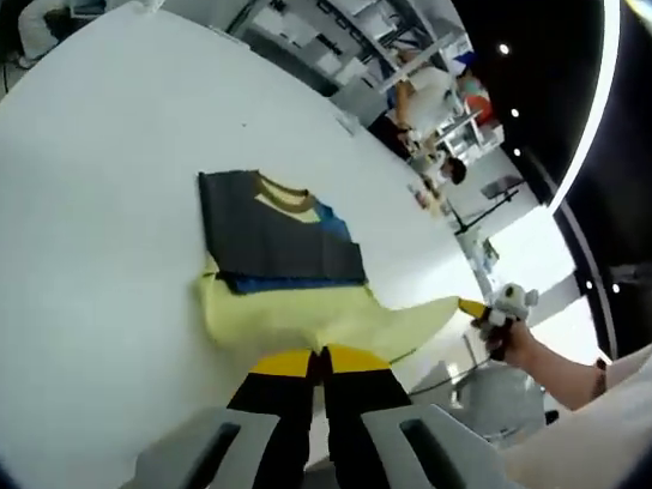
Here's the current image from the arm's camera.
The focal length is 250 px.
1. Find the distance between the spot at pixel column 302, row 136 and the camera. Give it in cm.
roughly 66.4 centimetres
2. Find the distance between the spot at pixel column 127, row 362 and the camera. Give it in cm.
roughly 15.8 centimetres
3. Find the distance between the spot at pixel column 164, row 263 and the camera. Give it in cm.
roughly 23.7 centimetres
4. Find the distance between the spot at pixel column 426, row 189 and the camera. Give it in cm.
roughly 192.8 centimetres
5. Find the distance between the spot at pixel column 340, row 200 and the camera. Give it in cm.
roughly 62.5 centimetres
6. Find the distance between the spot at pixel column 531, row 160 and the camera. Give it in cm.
roughly 395.2 centimetres
